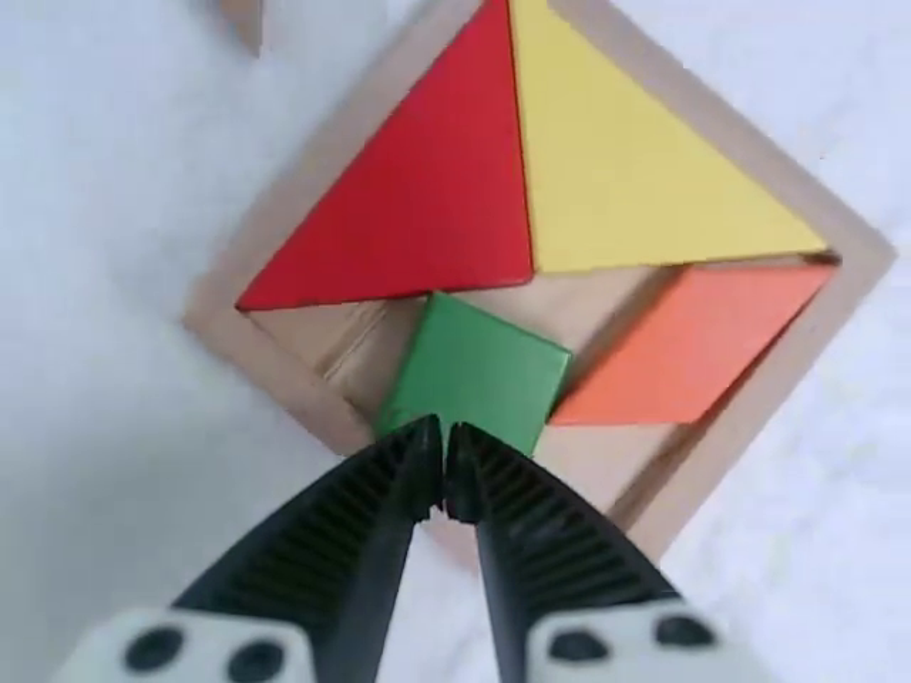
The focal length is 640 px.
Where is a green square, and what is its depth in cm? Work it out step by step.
Pixel: (477, 373)
Endpoints: (405, 359), (546, 420)
Apparent size = √((546 - 405)² + (420 - 359)²) = 154 px
Real size ≈ 3.6 cm
Depth = focal length × real size / apparent size = 640 × 3.6 / 154 = 15.0 cm
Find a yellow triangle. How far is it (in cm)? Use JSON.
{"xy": [627, 158], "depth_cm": 14.9}
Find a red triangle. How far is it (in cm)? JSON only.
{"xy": [429, 199], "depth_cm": 14.9}
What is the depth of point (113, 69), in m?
0.156
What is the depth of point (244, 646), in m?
0.072
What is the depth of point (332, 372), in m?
0.155
